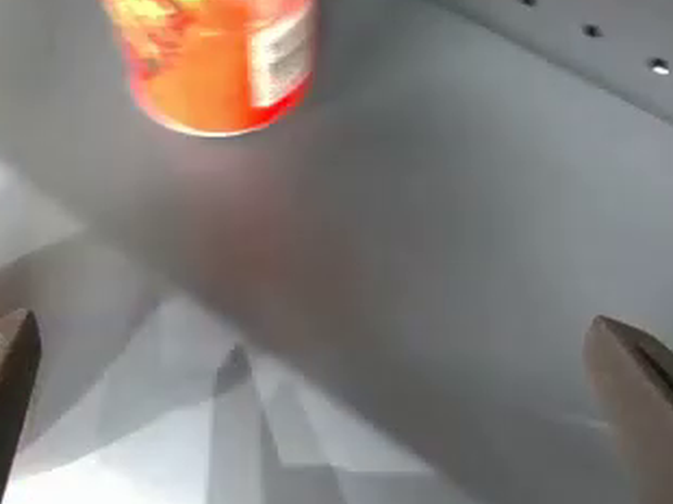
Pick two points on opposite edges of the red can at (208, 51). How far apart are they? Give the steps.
Real span: about 6.5 cm
Endpoints: (124, 51), (311, 51)
Span in pixels = 311 - 124 = 187 px
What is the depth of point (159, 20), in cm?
22.1
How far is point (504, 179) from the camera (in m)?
0.257
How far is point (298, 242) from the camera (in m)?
0.256
